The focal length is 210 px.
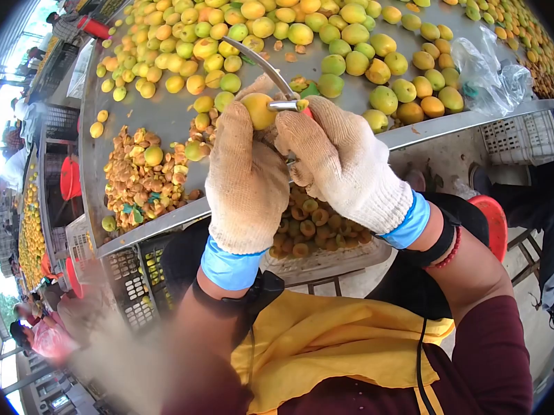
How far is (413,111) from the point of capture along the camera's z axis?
26.0cm

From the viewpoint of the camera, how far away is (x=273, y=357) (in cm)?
29.3

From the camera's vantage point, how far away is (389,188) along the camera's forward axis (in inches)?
6.35

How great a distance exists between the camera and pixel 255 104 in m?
0.16

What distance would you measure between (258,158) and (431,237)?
0.18 metres

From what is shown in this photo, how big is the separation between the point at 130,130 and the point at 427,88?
67.6 cm

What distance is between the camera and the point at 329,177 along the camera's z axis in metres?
0.15

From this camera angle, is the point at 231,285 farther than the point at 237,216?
Yes

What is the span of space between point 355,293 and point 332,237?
322mm

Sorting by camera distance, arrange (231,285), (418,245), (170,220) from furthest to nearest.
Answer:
(170,220)
(231,285)
(418,245)

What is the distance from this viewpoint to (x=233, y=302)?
0.775 feet

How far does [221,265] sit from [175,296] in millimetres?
169

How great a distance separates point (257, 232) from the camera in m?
0.19

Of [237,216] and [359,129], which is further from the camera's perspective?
[237,216]

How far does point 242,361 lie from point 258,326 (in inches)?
3.34

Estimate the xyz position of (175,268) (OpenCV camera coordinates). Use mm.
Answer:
(-160, 95, 301)

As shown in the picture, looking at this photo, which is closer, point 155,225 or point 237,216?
point 237,216

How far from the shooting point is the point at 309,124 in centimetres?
14.5

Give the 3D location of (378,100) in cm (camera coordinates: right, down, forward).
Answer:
(15.6, -16.5, 27.1)

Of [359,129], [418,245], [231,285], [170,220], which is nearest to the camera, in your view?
[359,129]

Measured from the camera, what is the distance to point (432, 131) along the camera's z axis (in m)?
0.23

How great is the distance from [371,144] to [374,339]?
28.9 centimetres

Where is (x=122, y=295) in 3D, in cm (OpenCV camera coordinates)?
(-75.1, 42.4, 76.5)
